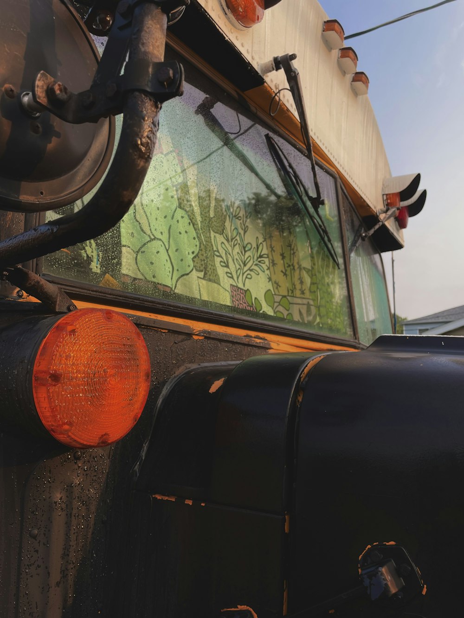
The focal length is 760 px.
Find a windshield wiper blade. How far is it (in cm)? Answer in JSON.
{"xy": [301, 194], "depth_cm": 184.7}
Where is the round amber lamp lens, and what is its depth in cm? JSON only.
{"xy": [92, 378], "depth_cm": 99.9}
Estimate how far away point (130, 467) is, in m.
1.153
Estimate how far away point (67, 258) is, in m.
1.173
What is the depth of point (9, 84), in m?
0.937
